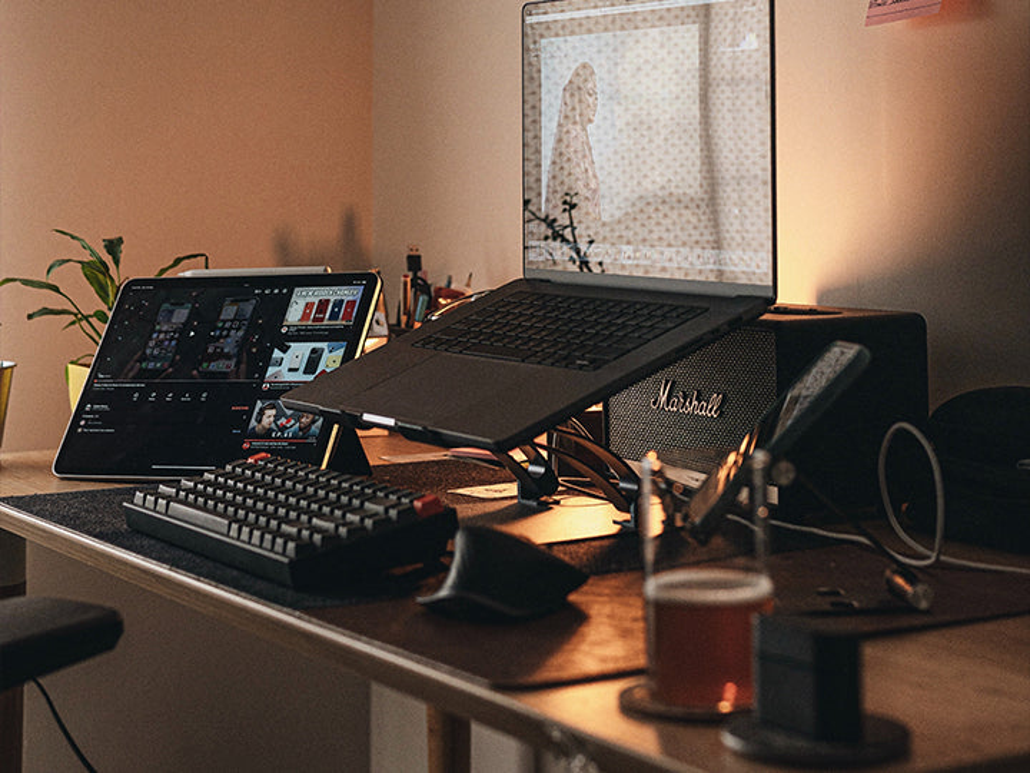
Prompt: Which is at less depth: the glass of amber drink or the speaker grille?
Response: Looking at the glass of amber drink and the speaker grille, the camera sits closer to the glass of amber drink.

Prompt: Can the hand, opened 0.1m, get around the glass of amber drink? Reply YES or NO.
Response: YES

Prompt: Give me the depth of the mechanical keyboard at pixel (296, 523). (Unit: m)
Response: The mechanical keyboard at pixel (296, 523) has a depth from the camera of 1.40m.

